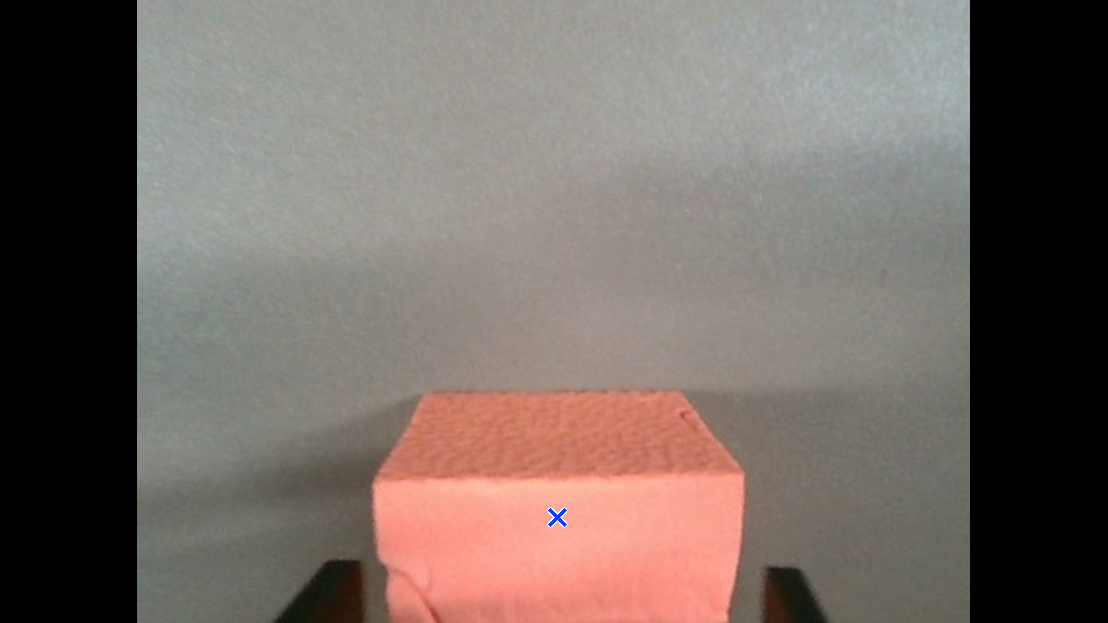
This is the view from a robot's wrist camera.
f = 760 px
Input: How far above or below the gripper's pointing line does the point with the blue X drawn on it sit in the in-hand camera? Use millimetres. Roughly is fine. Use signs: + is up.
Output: 36
